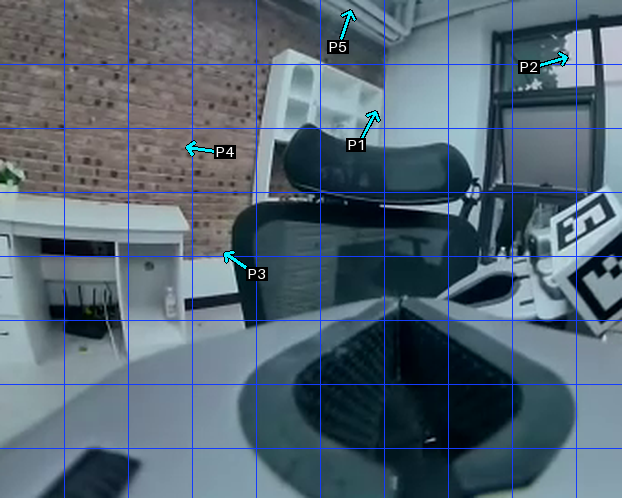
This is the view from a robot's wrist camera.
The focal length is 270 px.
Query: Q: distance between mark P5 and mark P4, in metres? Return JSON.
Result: {"answer_m": 1.61}
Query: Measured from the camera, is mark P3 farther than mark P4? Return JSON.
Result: {"answer": true}
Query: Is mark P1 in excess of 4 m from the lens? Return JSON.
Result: {"answer": false}
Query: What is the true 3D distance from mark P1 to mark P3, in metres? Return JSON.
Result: {"answer_m": 1.65}
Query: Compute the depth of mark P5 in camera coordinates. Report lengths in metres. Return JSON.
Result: {"answer_m": 1.66}
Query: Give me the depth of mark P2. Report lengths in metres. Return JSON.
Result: {"answer_m": 1.16}
